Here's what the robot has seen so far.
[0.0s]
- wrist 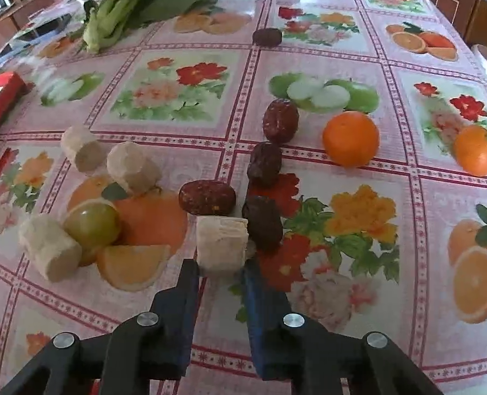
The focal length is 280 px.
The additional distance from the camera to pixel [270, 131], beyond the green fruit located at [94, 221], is 28 millimetres.
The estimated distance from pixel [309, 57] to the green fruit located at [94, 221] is 213 millimetres.
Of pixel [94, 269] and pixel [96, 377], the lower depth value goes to pixel [96, 377].
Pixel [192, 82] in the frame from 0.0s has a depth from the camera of 206 millimetres.
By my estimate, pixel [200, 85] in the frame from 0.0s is 203 millimetres from the camera.
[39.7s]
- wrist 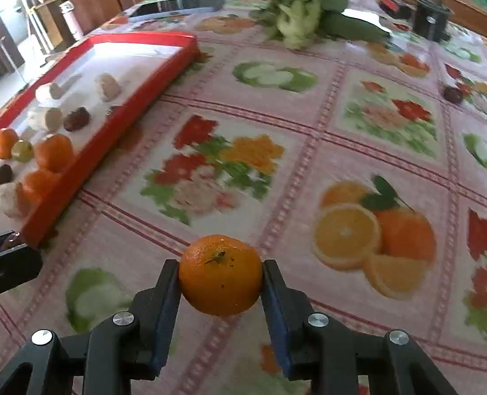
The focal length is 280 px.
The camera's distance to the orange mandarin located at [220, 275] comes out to 99 millimetres.
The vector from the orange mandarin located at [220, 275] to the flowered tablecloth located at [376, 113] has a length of 197 millimetres.
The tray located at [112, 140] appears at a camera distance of 203 millimetres.
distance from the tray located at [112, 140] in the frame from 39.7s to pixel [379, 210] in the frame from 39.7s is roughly 207 millimetres
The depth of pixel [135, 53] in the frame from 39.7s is 307 millimetres.
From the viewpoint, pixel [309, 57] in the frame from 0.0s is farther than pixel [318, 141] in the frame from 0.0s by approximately 47 millimetres.
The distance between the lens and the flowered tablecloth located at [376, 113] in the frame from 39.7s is 213 millimetres.
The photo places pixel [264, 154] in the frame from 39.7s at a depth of 198 millimetres.
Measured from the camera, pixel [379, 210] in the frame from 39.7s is 167 millimetres away.
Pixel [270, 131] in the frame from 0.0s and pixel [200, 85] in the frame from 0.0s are 81 millimetres apart.
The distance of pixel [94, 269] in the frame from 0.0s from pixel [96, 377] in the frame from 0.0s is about 93 millimetres.
